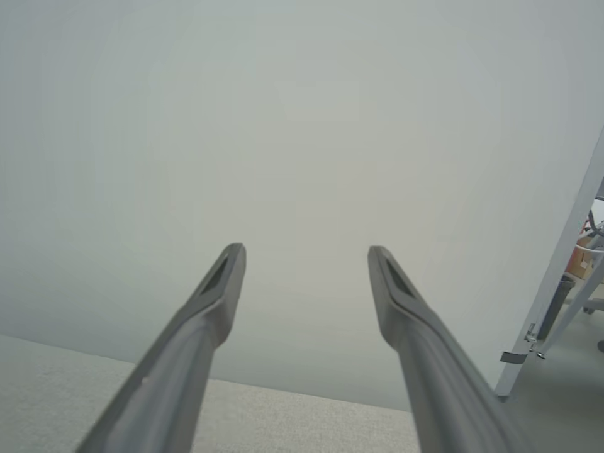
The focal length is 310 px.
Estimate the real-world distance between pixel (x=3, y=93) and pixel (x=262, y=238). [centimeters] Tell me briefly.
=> As the crow flies, pixel (x=3, y=93) to pixel (x=262, y=238) is 54.7 cm.
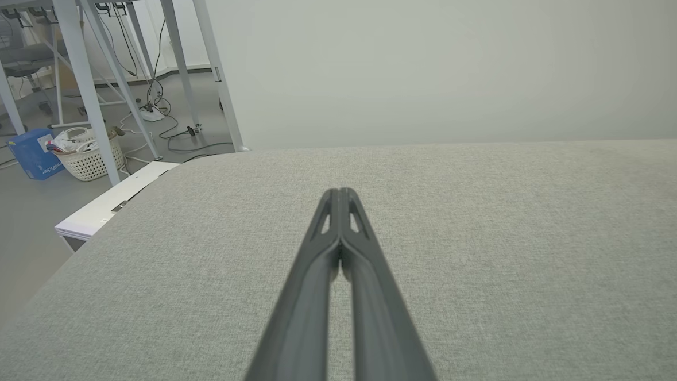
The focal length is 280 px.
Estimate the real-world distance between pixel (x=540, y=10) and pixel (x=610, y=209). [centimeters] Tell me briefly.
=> As the crow flies, pixel (x=540, y=10) to pixel (x=610, y=209) is 43.1 cm.
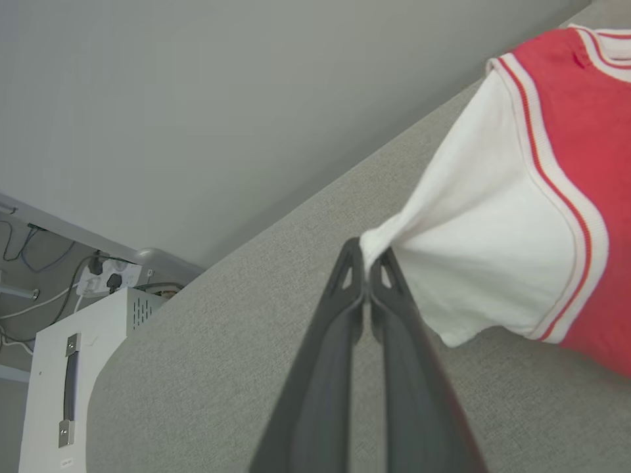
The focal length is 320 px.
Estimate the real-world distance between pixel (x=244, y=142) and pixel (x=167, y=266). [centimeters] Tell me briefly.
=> As the crow flies, pixel (x=244, y=142) to pixel (x=167, y=266) is 30.6 cm.
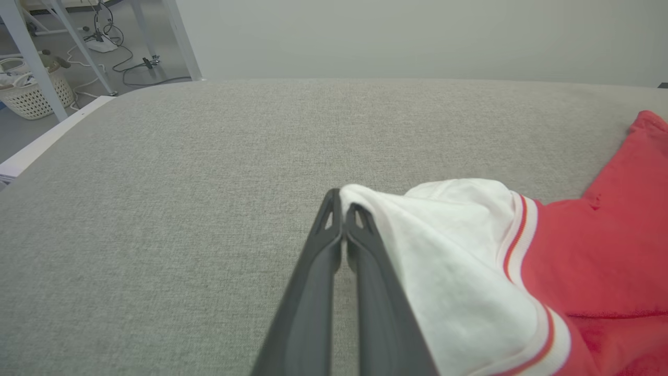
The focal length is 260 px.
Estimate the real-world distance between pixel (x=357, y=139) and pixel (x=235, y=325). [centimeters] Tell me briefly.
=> As the crow flies, pixel (x=357, y=139) to pixel (x=235, y=325) is 18.3 cm.
